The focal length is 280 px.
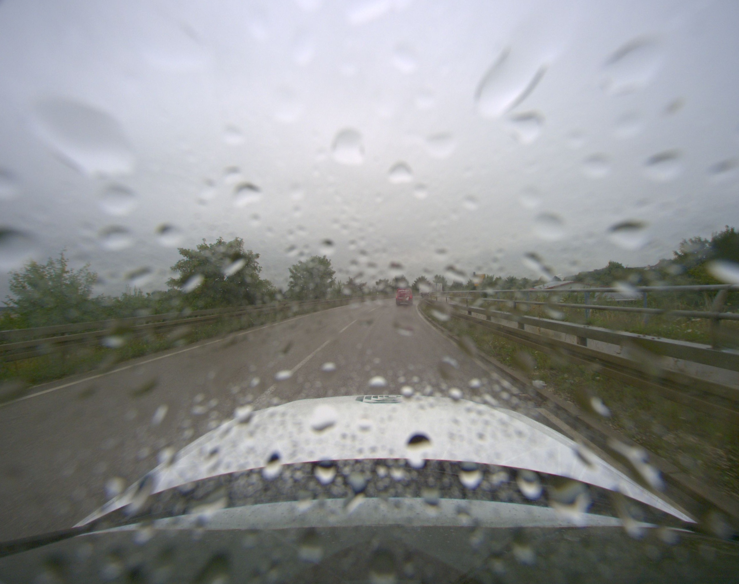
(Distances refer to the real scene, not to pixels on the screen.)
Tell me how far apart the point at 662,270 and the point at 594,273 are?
6016 cm

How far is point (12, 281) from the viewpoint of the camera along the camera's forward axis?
930 centimetres

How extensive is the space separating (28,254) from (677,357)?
16811 millimetres

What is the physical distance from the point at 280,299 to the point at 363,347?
568 inches

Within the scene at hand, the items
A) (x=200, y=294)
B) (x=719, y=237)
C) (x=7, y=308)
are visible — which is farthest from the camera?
(x=719, y=237)

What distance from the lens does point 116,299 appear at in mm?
11523

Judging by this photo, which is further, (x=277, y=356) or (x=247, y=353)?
(x=247, y=353)

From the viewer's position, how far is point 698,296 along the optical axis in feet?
71.2

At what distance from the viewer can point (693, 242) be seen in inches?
1016

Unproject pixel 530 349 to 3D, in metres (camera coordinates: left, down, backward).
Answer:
(-3.17, 1.19, -5.64)

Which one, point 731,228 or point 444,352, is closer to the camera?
point 444,352

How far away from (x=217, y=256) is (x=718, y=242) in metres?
41.1

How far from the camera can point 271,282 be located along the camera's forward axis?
20488 mm

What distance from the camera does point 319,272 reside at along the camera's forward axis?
108 ft

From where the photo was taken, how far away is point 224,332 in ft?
33.1

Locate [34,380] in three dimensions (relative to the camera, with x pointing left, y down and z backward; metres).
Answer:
(5.90, 1.55, -4.81)

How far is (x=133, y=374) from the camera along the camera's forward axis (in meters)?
5.21

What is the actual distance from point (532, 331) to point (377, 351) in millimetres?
3664

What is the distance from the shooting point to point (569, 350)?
427cm

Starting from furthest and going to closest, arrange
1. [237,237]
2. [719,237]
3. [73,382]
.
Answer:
[719,237] → [237,237] → [73,382]

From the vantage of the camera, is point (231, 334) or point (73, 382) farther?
point (231, 334)

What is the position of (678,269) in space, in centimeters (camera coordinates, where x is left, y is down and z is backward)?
(-2852, -193, -2595)

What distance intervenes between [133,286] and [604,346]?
1616cm
